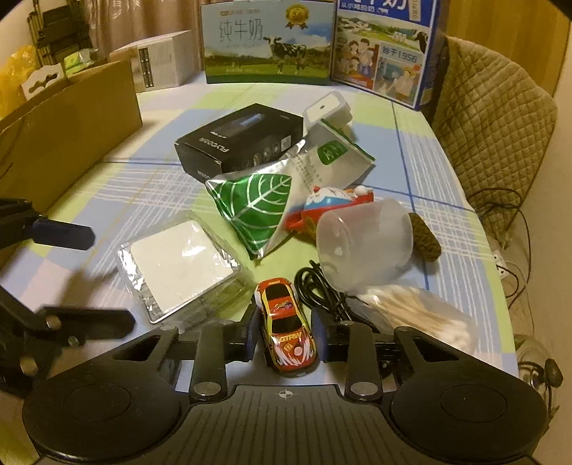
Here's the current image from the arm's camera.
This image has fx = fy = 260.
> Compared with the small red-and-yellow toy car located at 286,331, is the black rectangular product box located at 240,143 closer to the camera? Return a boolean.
False
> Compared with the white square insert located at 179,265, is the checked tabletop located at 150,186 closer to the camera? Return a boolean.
False
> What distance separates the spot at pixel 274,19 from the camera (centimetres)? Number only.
39.1
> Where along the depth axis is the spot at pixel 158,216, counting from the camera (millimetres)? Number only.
243
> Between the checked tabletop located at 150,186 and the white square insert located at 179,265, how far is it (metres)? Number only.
0.159
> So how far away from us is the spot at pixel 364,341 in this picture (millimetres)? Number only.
81
